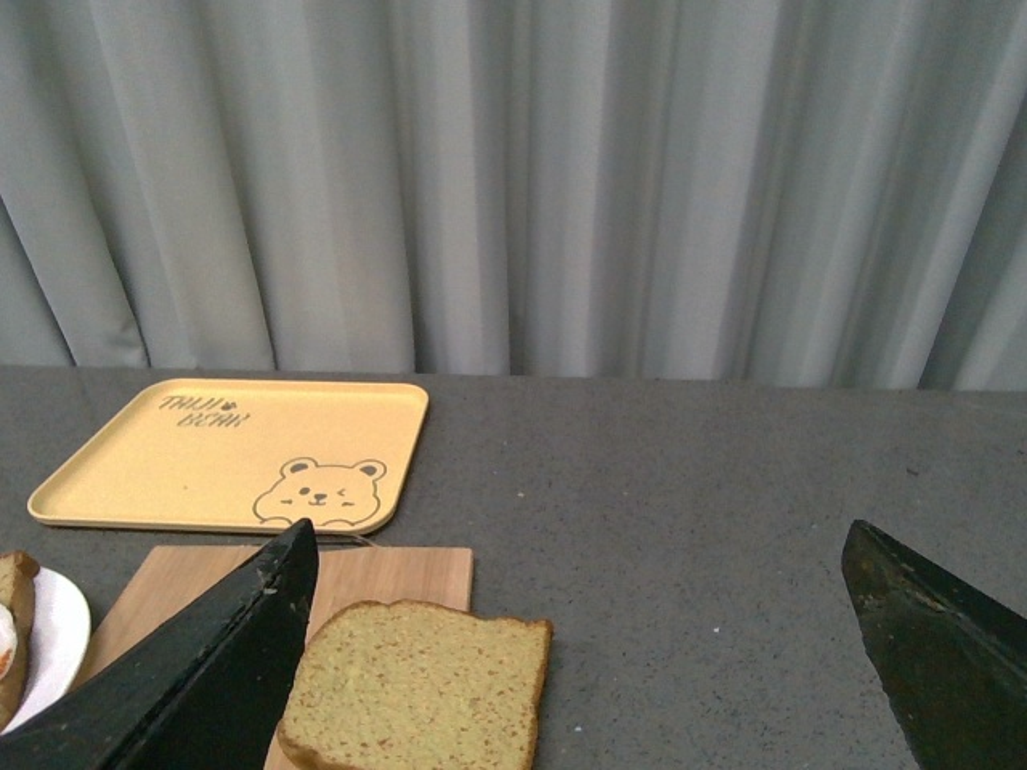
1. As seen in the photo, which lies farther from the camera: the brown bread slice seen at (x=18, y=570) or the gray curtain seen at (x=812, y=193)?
The gray curtain.
